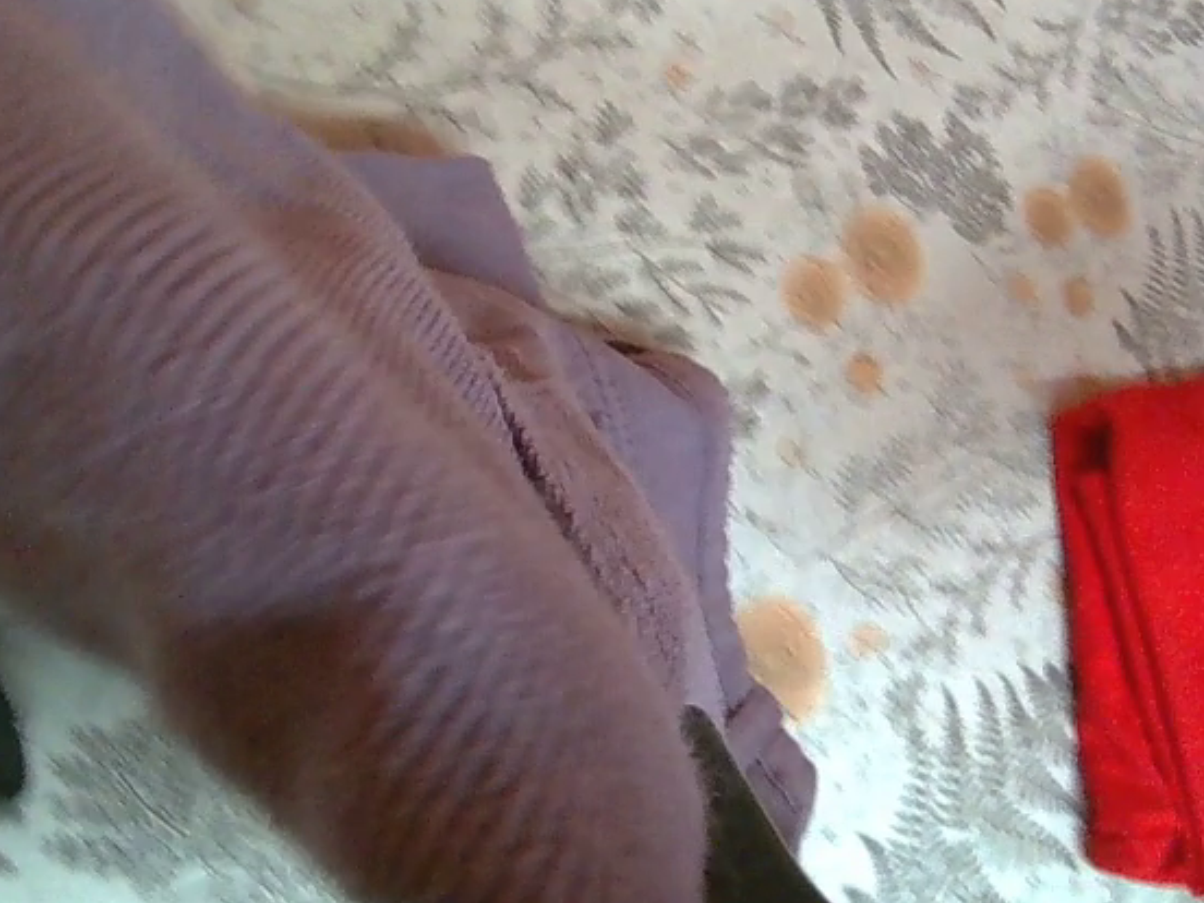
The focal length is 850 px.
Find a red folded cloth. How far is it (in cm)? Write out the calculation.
Position in the image: (1176, 631)
Endpoints: (1172, 376), (1172, 886)
Size in pixels = 886 - 376 = 510 px
Real size ≈ 22.3 cm
Depth = focal length * real size / size in pixels = 850 * 22.3 / 510 = 37.2 cm
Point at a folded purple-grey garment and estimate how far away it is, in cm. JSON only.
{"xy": [271, 478], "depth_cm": 9.0}
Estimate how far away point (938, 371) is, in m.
0.353
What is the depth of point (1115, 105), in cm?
42.3
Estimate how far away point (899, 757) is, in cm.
32.0
